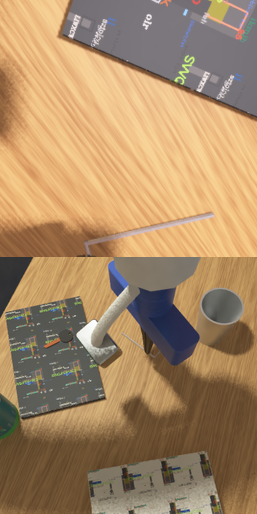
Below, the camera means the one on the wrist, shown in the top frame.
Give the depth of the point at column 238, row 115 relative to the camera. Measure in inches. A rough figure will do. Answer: 7in.
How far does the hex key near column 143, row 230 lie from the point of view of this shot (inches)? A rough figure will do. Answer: 7in.
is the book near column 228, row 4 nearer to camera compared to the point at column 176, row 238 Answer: Yep.
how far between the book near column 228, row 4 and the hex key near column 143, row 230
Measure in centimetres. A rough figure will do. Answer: 12cm.
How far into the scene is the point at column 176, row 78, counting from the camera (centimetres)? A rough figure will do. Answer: 16cm.
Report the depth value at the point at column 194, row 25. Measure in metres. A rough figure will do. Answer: 0.15m.
